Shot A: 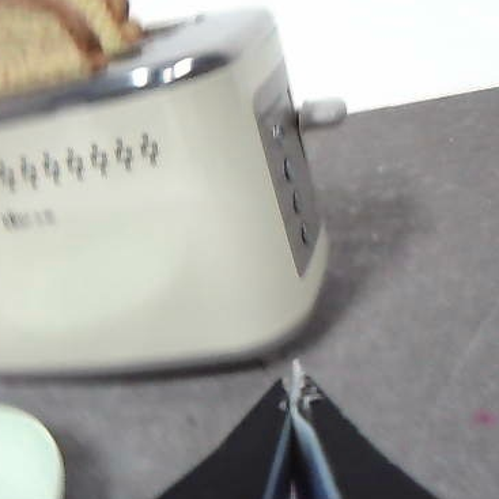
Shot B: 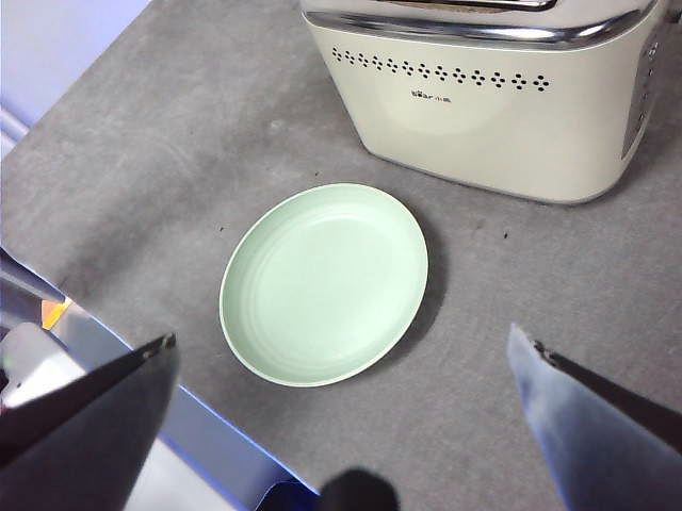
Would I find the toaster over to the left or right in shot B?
right
